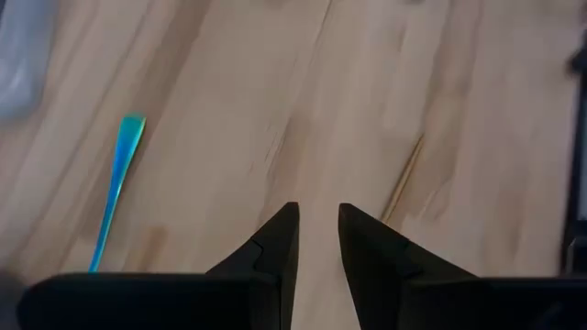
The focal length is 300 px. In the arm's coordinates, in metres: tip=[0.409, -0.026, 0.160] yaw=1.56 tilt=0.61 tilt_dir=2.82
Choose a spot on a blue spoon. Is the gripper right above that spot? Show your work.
Blue spoon: at (115, 188)
Going straight down, the gripper lands at: (269, 230)
Error right in the picture ≈ -0.128 m
Error up in the picture ≈ 0.034 m
Picture right, in the arm's axes = (cos(yaw), sin(yaw)) = (cos(1.56), sin(1.56)) = (0.011, 1.000)
Picture up, in the arm's axes = (-sin(yaw), cos(yaw)) = (-1.000, 0.011)
Move = error right · picture right + error up · picture up = -0.128 · (0.011, 1.000) + 0.034 · (-1.000, 0.011) = (-0.035, -0.128) m
Target = tip + move = (0.409, -0.026) + (-0.035, -0.128) = (0.374, -0.154) m
Length of the move = √((-0.035)² + (-0.128)²) = 0.133 m
Lined up (within 0.02 m)? 0.133 ≥ 0.02, so no
